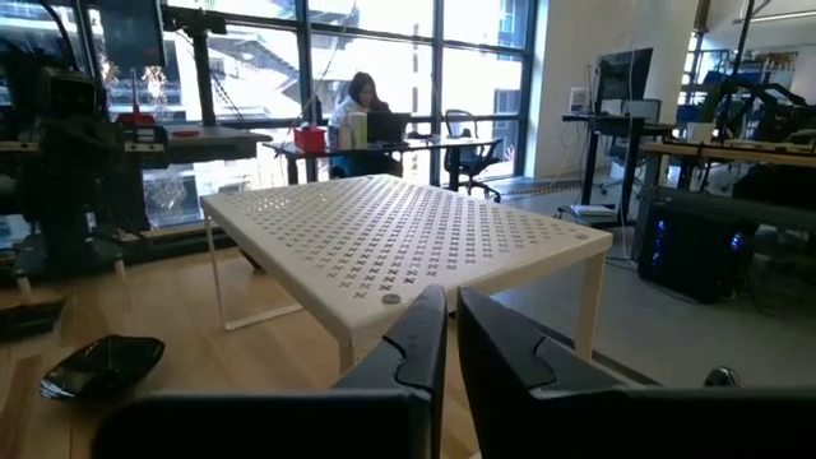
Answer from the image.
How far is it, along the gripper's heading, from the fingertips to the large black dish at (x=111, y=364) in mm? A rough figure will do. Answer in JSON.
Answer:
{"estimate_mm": 196}
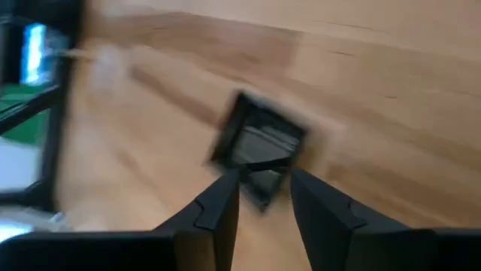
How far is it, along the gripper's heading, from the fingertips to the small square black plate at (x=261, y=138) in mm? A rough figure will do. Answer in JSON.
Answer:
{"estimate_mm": 71}
